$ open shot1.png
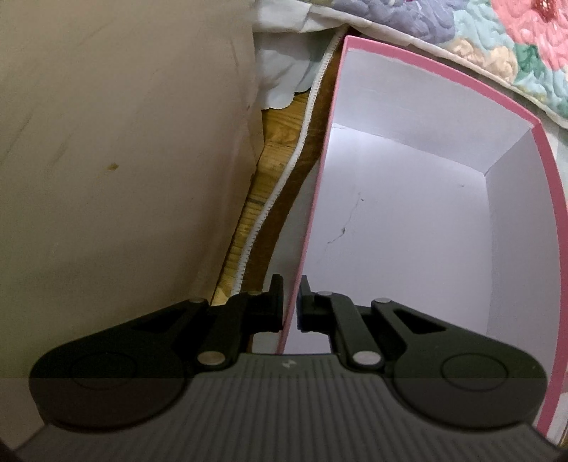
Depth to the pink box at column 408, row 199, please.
21.8 centimeters.
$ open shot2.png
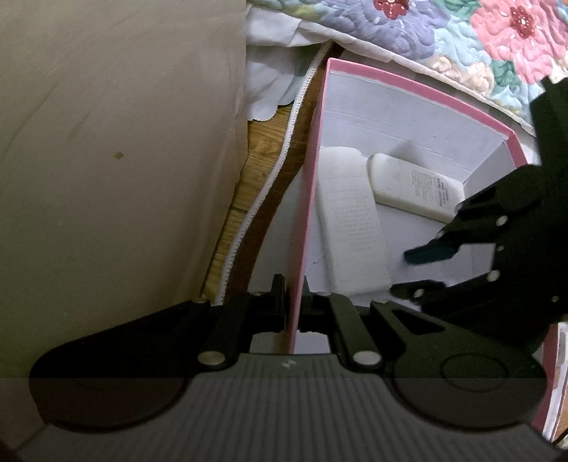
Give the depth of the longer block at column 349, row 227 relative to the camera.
22.2 centimeters.
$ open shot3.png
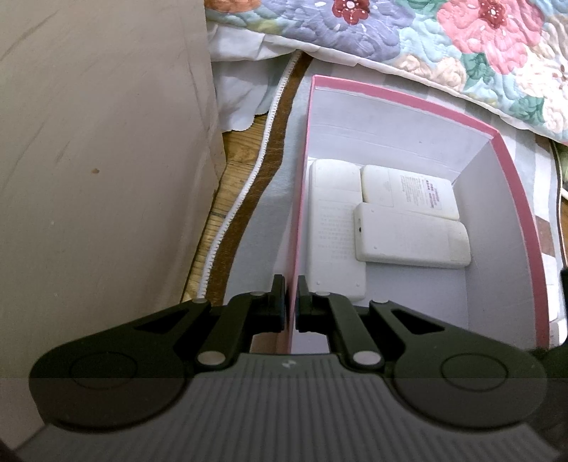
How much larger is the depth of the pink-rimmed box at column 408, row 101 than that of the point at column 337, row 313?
11.6 centimeters.
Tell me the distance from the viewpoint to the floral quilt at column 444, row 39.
20.4 centimeters.
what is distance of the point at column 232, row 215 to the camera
26.2 centimeters.
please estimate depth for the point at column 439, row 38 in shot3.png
20.4 centimeters.
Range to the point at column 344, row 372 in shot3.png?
5.4 centimeters.
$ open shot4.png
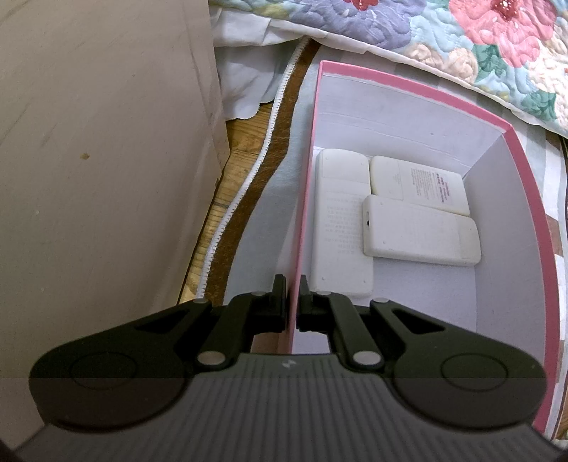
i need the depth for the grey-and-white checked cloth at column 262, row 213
24.6 centimeters.
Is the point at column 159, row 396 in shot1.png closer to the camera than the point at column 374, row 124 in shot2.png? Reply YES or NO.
YES.
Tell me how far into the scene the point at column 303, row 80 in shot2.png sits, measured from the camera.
27.2 centimeters.
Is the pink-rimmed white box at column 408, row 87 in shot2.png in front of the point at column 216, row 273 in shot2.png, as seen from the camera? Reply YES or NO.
YES.
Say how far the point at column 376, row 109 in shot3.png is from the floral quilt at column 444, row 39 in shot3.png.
14.0 centimeters.
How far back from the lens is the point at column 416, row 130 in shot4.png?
22.5 centimeters.
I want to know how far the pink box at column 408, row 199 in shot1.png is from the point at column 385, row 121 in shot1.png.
7.6 centimeters.
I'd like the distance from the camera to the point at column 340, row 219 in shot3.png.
24.4 centimeters.
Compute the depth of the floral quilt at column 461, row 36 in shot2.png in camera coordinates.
18.1 centimeters.
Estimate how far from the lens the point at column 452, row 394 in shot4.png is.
4.1 centimeters.
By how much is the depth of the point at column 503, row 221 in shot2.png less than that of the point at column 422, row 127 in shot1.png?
7.5 centimeters.
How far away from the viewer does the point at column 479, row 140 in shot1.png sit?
20.5 centimeters.
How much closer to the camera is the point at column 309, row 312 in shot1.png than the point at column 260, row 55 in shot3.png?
10.9 centimeters.
